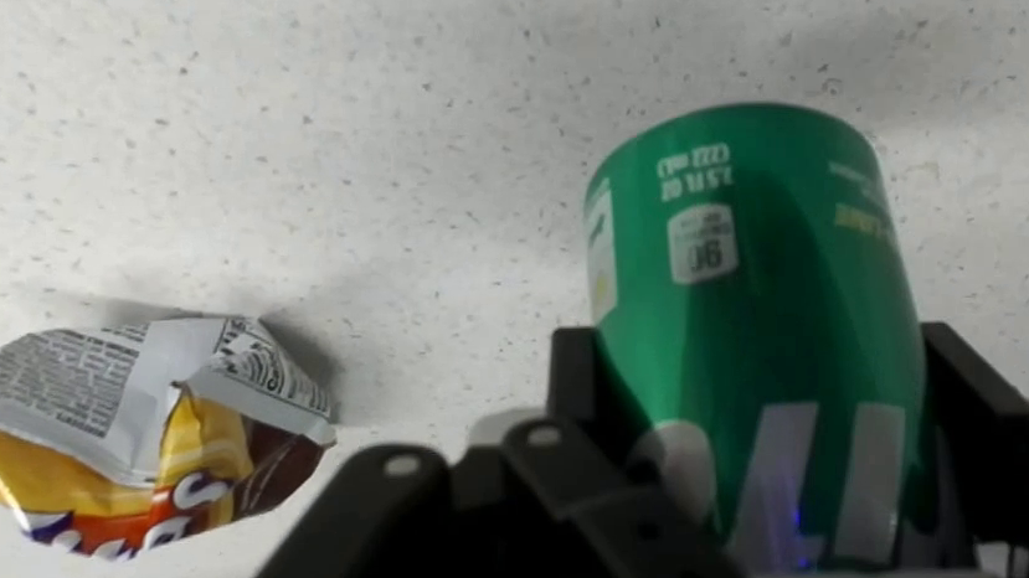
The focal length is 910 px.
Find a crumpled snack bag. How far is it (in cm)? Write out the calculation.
Position in the image: (107, 403)
Opposite edges: (106, 327), (179, 540)
Size in pixels = sqrt((179 - 106)^2 + (540 - 327)^2) = 225 px
Real size ≈ 7.1 cm
Distance = focal length * real size / size in pixels = 910 * 7.1 / 225 = 28.7 cm
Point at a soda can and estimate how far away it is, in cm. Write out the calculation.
Position in the image: (757, 249)
Opposite edges: (619, 382), (913, 307)
Size in pixels = sqrt((913 - 619)^2 + (382 - 307)^2) = 303 px
Real size ≈ 4.8 cm
Distance = focal length * real size / size in pixels = 910 * 4.8 / 303 = 14.4 cm
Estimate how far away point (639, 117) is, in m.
0.26
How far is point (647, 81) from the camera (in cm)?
25.2
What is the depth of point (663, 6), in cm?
23.4
